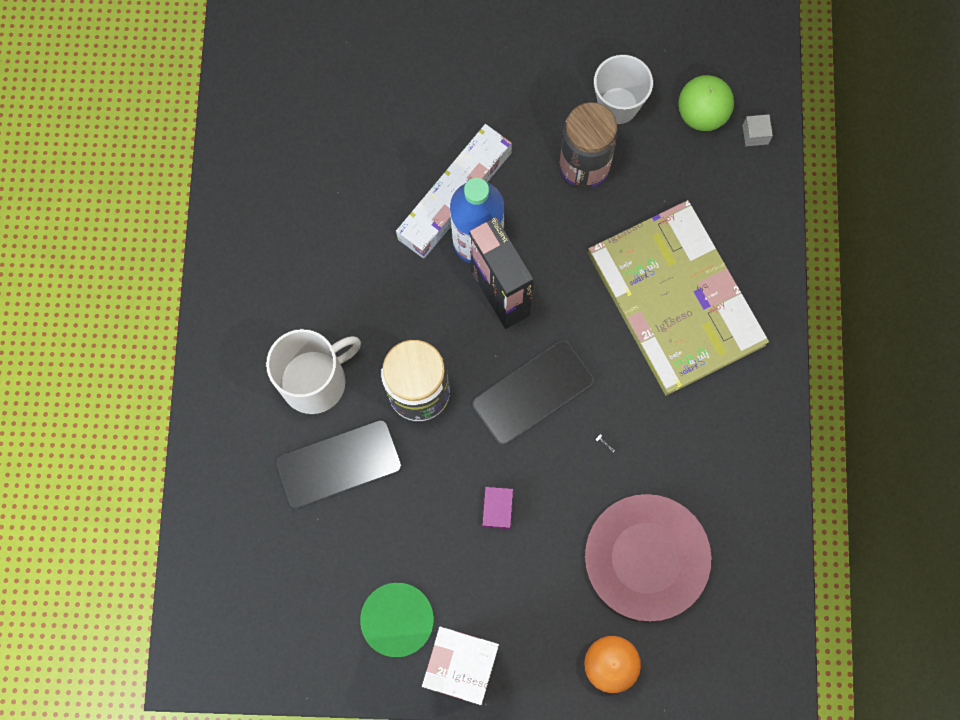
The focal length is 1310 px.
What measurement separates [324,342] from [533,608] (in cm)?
43.6

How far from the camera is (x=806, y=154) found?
268.5 centimetres

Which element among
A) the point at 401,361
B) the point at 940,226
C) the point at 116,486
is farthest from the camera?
the point at 116,486

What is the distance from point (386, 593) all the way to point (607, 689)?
0.307m

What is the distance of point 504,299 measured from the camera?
5.394ft

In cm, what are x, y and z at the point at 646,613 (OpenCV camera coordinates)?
(21.3, 32.4, 166.9)

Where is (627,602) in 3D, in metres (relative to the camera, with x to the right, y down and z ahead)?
(0.189, 0.311, 1.676)

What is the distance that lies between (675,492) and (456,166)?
53.0cm

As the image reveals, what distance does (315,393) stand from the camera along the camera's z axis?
1.642 meters

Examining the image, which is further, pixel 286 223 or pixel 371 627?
pixel 286 223

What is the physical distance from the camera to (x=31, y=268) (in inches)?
104.09

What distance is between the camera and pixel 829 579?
2486 mm

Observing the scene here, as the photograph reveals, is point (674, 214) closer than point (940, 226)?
Yes

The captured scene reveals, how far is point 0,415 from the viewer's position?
257.5 centimetres

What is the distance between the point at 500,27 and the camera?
73.89 inches

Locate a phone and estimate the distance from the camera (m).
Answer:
(338,464), 1.725 m

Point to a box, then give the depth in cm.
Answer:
(460, 665), 148.3 cm

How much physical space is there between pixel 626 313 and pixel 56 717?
4.613 feet

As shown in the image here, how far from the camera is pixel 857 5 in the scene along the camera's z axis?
255.3 cm
